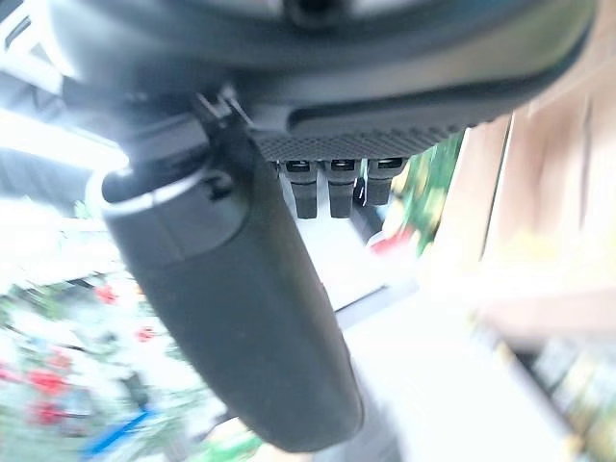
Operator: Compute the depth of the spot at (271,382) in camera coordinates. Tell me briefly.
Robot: The spot at (271,382) sits 69 millimeters from the camera.
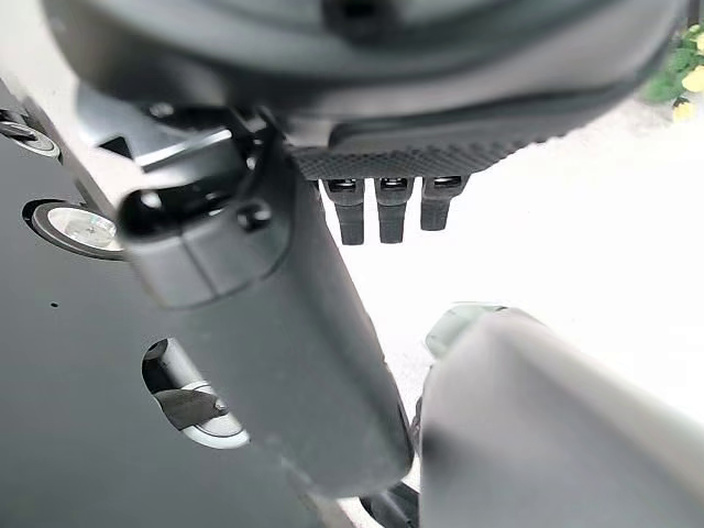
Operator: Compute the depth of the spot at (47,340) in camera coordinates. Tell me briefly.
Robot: The spot at (47,340) sits 443 millimeters from the camera.
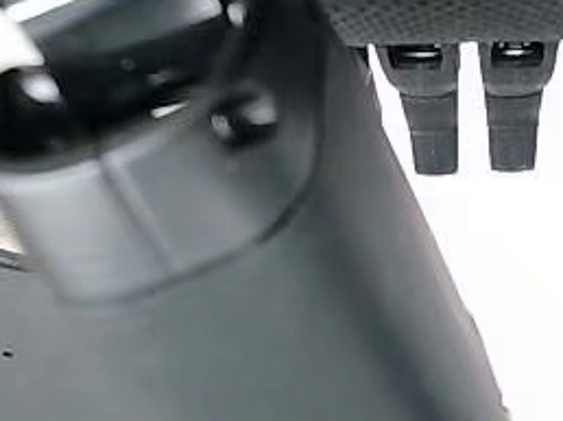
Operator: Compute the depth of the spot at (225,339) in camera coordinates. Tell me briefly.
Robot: The spot at (225,339) sits 57 millimeters from the camera.
